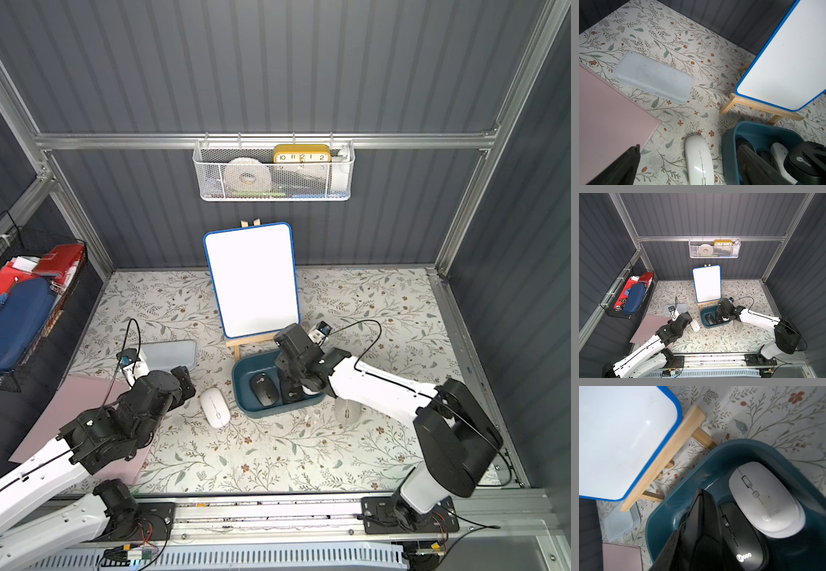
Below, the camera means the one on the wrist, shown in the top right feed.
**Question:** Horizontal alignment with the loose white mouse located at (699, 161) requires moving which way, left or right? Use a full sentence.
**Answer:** The lateral correction needed for the loose white mouse located at (699, 161) is to the right.

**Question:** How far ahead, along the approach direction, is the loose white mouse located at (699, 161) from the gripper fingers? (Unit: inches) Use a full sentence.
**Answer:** The forward offset of the loose white mouse located at (699, 161) from the gripper's fingertips along the approach axis is 3 inches.

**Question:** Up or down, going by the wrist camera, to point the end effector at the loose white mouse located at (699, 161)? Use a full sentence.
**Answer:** In the wrist camera frame, the gripper points at the loose white mouse located at (699, 161) by going down.

